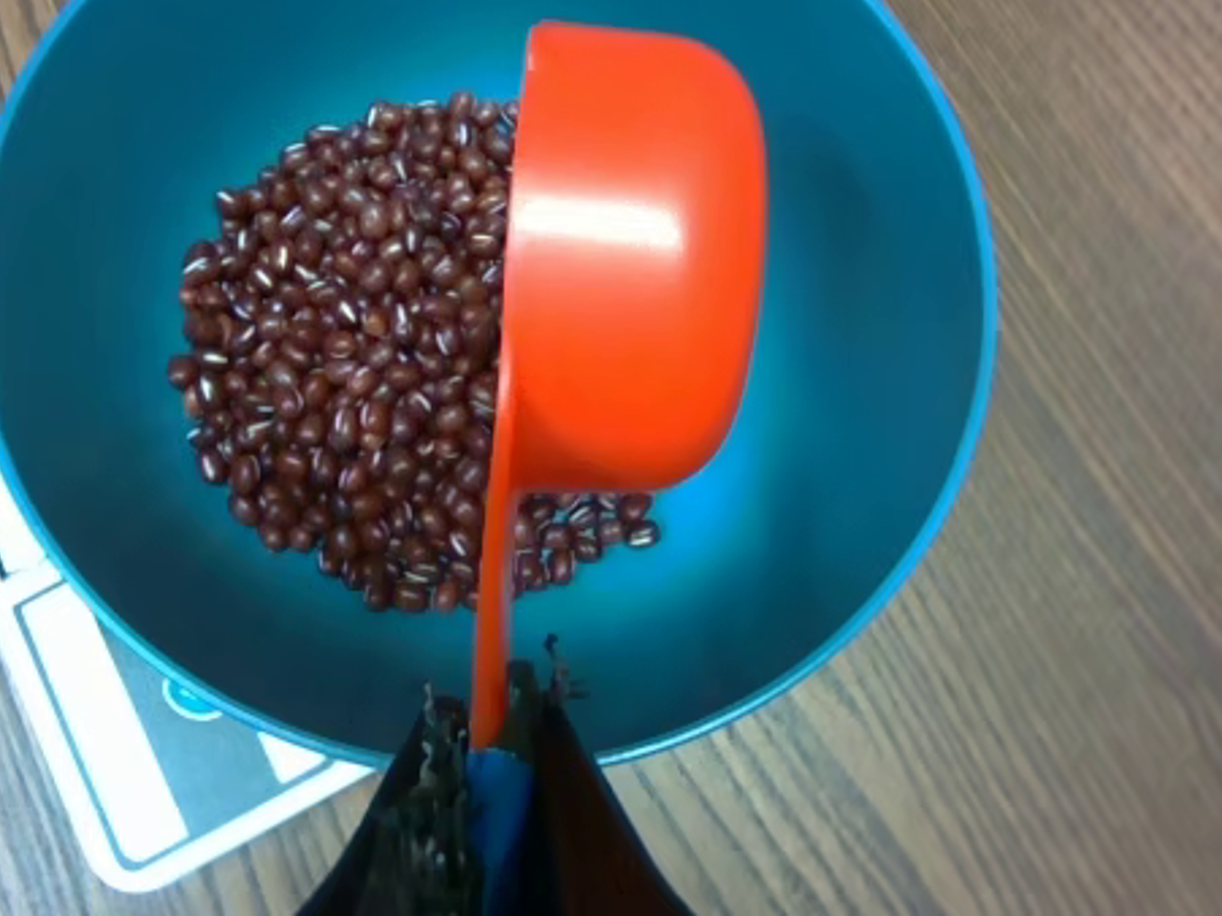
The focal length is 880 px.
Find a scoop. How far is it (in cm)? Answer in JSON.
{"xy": [638, 207], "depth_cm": 9.5}
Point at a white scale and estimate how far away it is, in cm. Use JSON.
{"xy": [180, 784], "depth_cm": 19.8}
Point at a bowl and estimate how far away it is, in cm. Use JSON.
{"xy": [228, 44], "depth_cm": 17.9}
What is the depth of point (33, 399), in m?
0.142
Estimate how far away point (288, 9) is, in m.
0.183
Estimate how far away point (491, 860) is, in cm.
6.5
